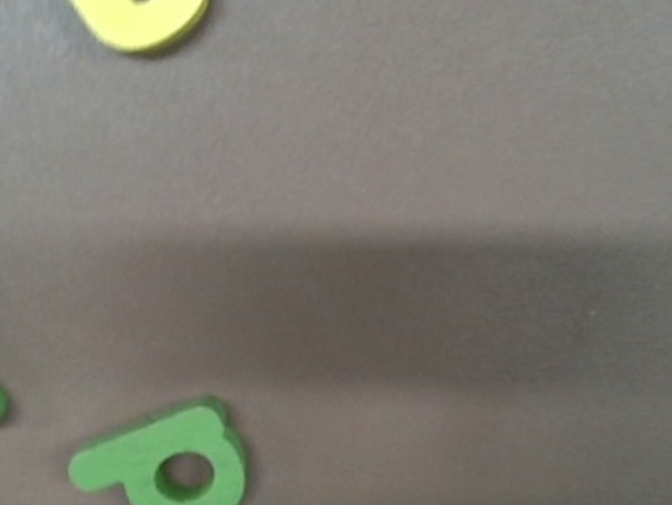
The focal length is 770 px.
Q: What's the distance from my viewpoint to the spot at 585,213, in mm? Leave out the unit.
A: 154
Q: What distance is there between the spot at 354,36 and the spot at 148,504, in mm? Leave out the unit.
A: 99
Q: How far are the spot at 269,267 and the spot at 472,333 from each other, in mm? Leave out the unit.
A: 43
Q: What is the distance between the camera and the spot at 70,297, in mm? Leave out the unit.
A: 148
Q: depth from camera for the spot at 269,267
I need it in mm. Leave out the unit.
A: 151
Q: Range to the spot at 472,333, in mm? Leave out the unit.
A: 156
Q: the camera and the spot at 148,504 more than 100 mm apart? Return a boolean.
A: true
